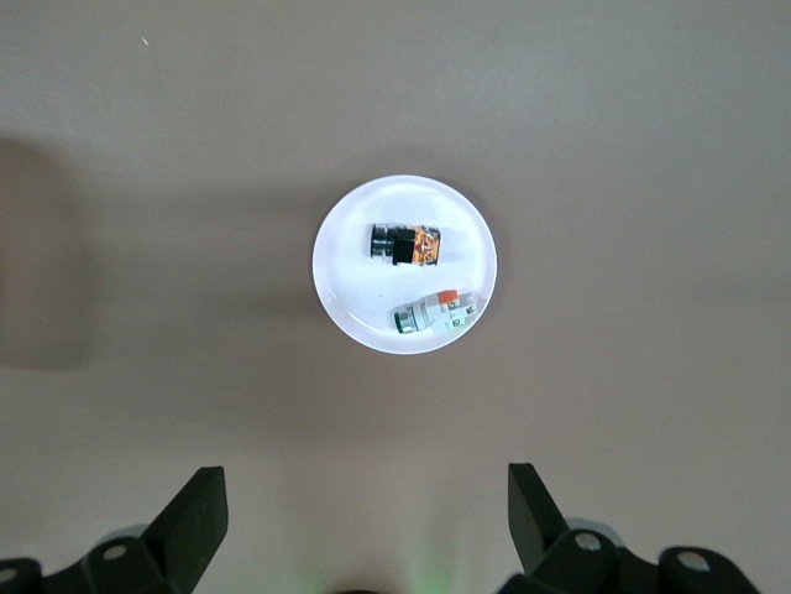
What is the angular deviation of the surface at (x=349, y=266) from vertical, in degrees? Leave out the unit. 87
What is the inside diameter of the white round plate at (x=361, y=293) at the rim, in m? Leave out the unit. 0.174
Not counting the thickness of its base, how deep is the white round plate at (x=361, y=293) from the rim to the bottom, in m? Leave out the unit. 0.014
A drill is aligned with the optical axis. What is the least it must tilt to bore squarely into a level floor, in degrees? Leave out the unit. 18
